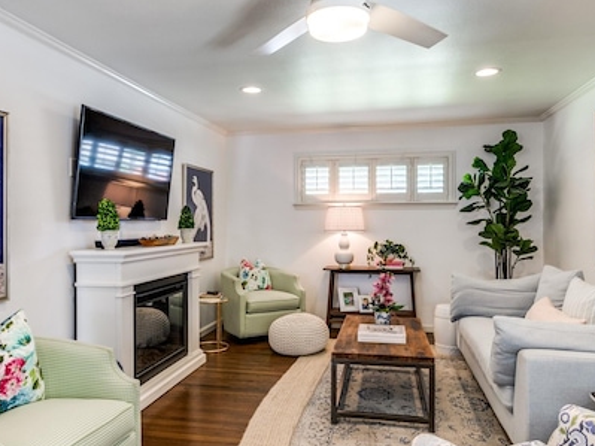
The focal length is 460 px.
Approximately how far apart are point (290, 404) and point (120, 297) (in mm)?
1356

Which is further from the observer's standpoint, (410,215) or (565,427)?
(410,215)

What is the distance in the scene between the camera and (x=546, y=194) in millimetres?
5032

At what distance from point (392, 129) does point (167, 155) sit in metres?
2.75

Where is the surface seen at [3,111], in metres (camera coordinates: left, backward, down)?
(1.61, -2.50, -0.61)

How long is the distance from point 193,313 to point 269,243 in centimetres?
187

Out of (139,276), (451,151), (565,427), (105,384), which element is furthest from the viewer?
(451,151)

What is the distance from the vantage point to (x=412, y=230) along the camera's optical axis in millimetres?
5435

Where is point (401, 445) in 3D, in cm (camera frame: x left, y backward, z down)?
(-59, -267, 126)

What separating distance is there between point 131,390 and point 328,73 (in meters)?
2.50

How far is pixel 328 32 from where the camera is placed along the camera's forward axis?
193 centimetres

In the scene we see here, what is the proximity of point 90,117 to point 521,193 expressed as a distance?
421cm

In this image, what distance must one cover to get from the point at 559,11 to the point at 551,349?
5.71 ft

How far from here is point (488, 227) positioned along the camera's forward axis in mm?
4839

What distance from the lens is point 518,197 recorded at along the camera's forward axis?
479cm

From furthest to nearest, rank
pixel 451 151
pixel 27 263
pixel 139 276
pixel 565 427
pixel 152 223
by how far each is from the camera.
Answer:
pixel 451 151 → pixel 152 223 → pixel 139 276 → pixel 27 263 → pixel 565 427

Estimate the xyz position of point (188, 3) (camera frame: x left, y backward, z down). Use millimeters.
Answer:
(553, -2305, -1114)

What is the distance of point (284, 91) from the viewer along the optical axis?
3.95 m

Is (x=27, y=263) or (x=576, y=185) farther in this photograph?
(x=576, y=185)

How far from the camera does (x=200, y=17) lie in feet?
8.07

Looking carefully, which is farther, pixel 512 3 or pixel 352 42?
pixel 352 42

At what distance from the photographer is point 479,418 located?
9.80 feet

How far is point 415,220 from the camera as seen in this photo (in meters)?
5.42
